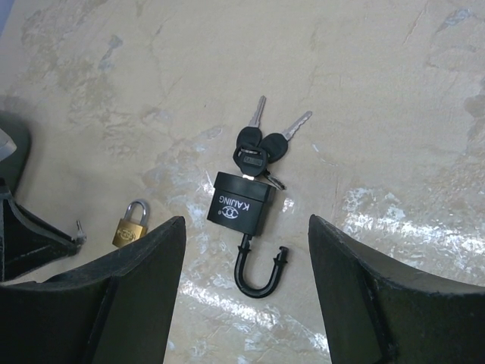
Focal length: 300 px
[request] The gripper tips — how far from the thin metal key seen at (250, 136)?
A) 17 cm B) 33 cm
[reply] A) 17 cm
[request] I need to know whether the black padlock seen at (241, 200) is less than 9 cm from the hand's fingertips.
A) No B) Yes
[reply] A) No
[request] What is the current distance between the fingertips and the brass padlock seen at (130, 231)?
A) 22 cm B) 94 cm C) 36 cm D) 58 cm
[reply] A) 22 cm
